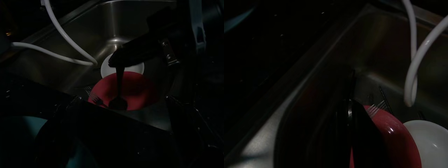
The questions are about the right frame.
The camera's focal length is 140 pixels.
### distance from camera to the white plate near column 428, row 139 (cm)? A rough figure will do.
29 cm

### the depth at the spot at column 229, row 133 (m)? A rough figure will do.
0.10 m

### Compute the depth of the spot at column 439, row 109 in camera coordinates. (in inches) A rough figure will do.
14 in

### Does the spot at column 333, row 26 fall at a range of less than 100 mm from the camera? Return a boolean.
false

